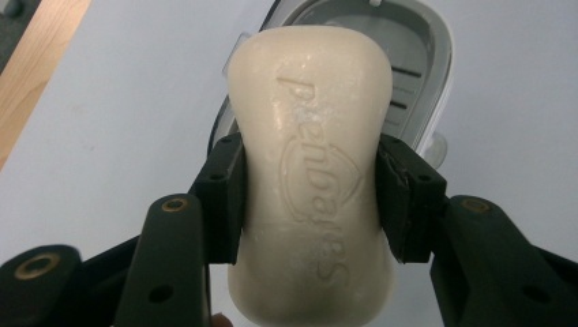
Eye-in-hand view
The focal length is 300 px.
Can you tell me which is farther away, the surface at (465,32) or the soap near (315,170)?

surface at (465,32)

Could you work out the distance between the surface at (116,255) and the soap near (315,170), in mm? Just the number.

50

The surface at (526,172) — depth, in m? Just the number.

0.168

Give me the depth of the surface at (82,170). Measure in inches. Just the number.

7.8

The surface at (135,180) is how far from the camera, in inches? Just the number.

7.6

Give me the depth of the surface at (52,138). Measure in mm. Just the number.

203

